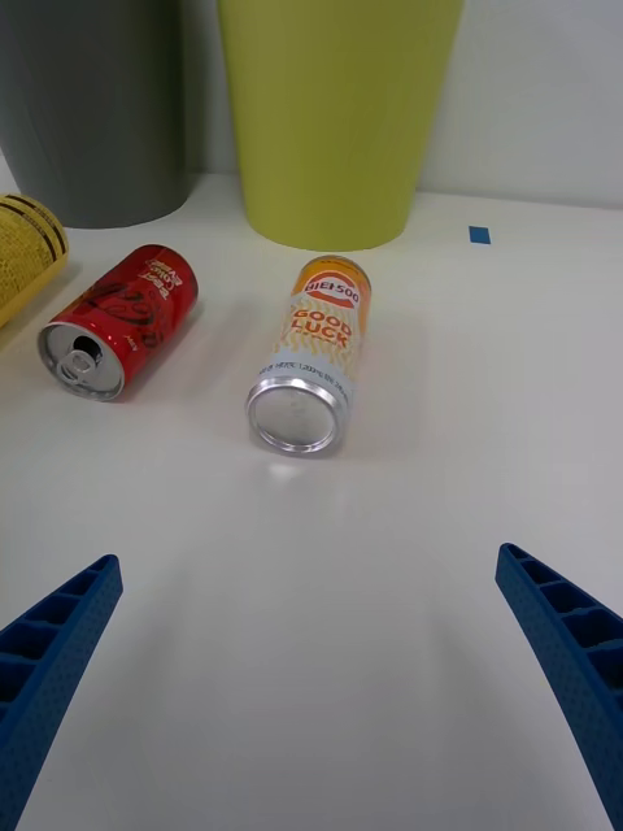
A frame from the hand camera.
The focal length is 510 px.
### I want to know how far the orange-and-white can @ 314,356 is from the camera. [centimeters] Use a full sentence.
The depth of the orange-and-white can @ 314,356 is 25.1 centimeters.

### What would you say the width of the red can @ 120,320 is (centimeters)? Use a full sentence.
Measured across, the red can @ 120,320 comes to 5.2 centimeters.

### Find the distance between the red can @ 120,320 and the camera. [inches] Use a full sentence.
The camera is separated from the red can @ 120,320 by 11.0 inches.

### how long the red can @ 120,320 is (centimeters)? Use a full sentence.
The span of the red can @ 120,320 along its longest direction is 11.1 centimeters.

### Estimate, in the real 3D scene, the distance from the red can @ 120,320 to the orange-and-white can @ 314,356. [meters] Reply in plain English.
Straight-line distance, the red can @ 120,320 to the orange-and-white can @ 314,356: 0.113 meters.

